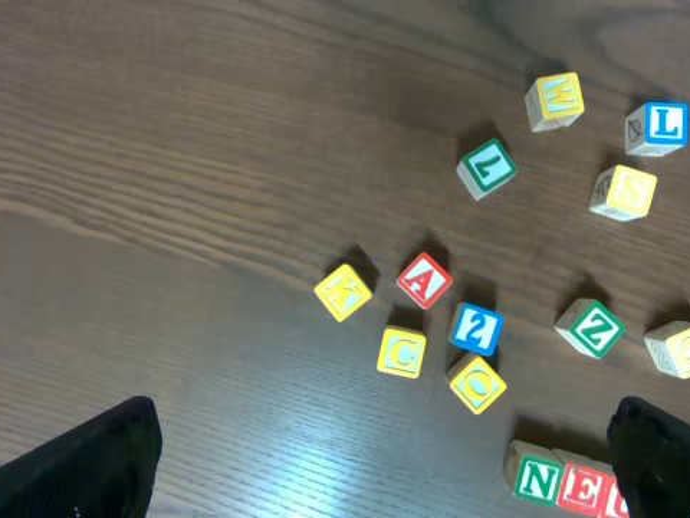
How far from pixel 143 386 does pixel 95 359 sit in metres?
0.043

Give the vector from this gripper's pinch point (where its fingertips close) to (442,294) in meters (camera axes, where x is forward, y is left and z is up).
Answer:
(0.255, -0.068, 0.007)

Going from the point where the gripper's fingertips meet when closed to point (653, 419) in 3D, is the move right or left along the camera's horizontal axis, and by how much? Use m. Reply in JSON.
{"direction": "right", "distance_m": 0.048}

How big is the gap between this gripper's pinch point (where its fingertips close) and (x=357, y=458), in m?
0.280

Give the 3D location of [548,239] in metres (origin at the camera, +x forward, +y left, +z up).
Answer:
(0.345, -0.155, 0.015)

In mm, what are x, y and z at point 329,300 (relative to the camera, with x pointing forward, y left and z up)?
(328, 10, -29)

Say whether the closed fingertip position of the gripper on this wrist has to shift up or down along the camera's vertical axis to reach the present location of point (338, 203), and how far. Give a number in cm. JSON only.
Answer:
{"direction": "up", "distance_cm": 7.6}

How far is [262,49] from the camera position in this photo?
0.376m

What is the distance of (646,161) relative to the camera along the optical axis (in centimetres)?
34.0

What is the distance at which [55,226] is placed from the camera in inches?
15.10

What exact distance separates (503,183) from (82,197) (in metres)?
0.330

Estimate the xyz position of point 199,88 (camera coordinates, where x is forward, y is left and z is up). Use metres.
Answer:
(0.379, 0.115, 0.135)

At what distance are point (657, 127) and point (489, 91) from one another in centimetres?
12.3

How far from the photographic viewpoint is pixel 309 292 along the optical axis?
361 mm

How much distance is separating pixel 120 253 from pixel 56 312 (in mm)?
67

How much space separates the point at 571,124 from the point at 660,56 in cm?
8.9

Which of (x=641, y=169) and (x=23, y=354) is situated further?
(x=23, y=354)

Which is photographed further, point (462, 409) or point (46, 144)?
point (46, 144)

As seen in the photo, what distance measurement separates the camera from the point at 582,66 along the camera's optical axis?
349 mm

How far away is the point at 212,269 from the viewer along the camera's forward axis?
369 mm

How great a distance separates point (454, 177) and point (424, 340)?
4.99 inches

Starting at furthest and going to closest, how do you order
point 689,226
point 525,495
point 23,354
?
1. point 23,354
2. point 689,226
3. point 525,495

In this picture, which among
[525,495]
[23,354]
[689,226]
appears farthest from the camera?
[23,354]

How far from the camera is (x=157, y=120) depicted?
381 mm

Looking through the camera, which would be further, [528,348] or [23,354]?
[23,354]

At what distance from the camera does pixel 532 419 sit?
33.9cm

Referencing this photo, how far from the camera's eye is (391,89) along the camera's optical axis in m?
0.363
